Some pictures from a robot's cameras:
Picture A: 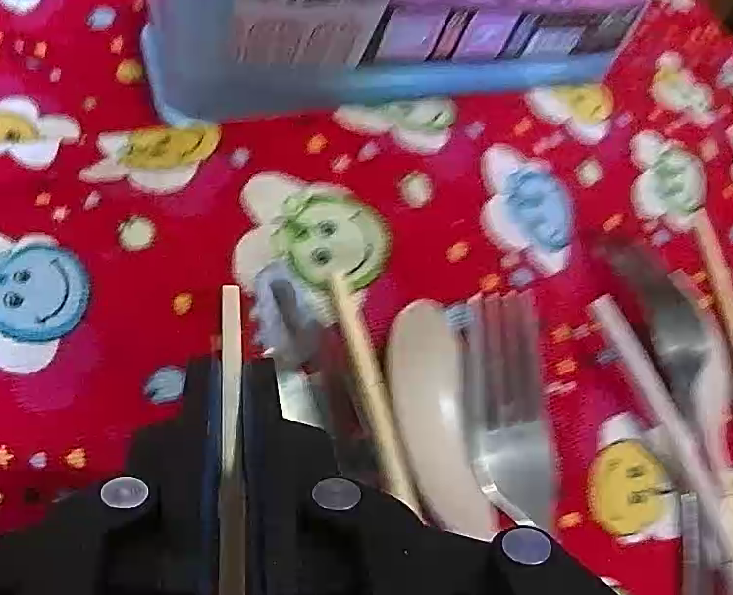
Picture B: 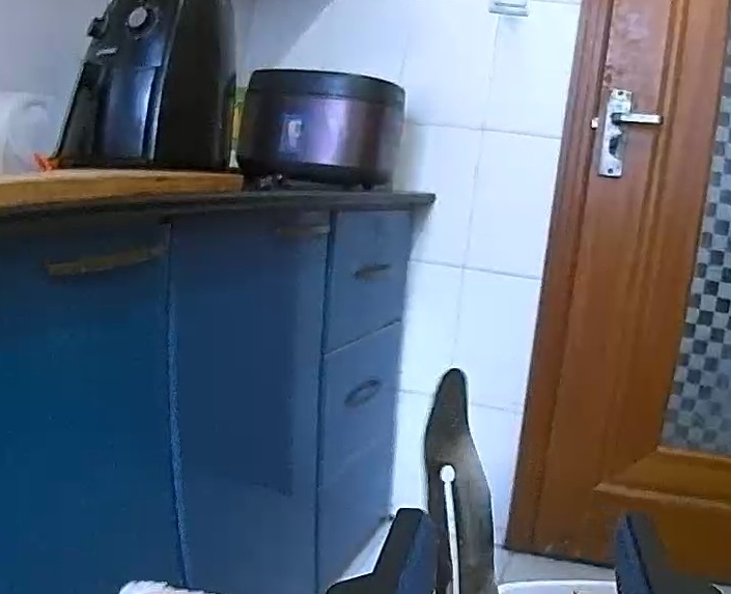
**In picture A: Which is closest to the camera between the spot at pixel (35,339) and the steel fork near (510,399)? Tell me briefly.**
The spot at pixel (35,339) is the nearer one.

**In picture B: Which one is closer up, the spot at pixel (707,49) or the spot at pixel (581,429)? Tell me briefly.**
That would be the spot at pixel (707,49).

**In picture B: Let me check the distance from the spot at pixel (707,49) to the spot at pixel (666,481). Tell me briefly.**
Close to 92 cm.

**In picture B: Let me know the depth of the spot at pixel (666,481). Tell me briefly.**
122 cm, roughly.

